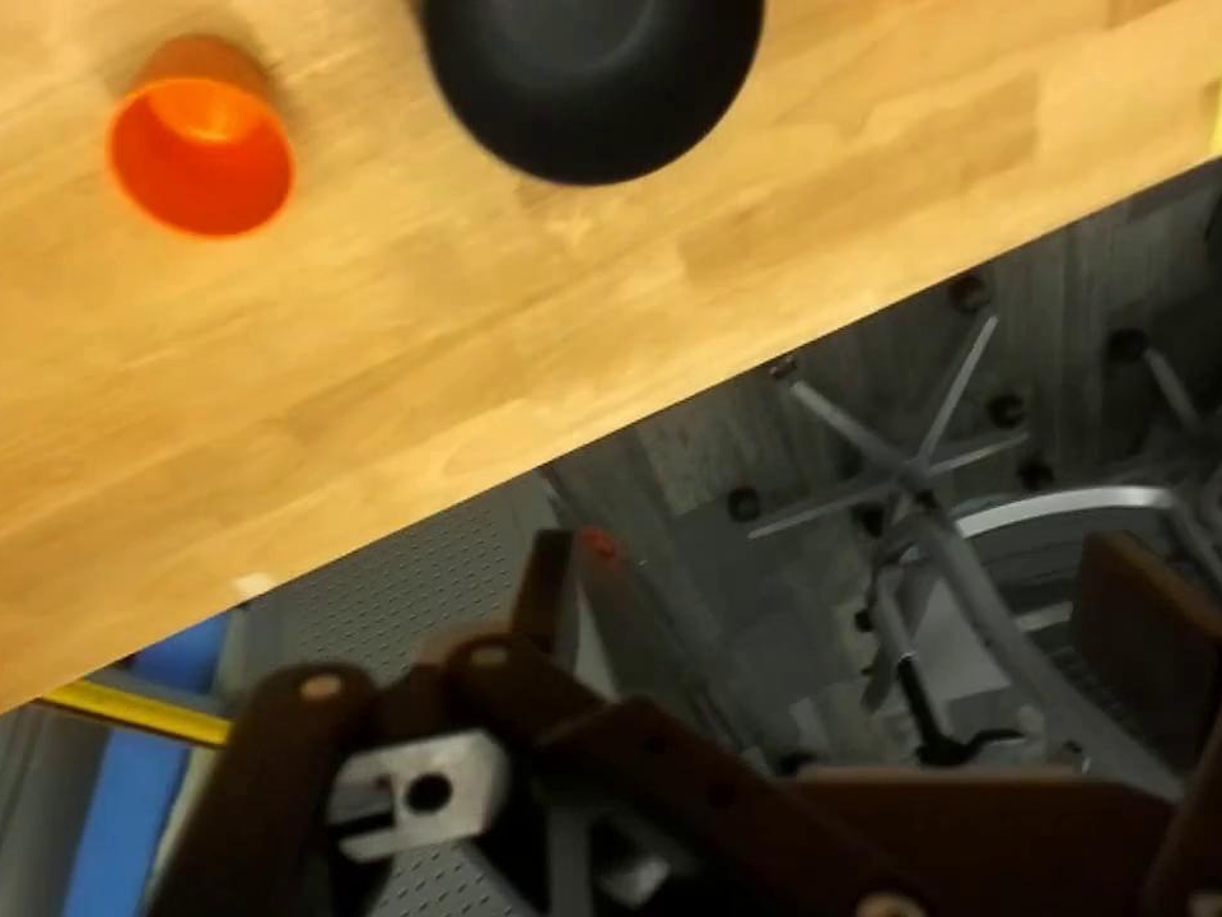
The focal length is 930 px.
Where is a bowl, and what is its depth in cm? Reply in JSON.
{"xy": [597, 89], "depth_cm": 51.7}
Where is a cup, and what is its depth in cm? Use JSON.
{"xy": [203, 142], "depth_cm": 47.8}
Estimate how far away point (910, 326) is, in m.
1.791
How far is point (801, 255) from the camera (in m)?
0.662
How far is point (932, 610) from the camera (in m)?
1.744
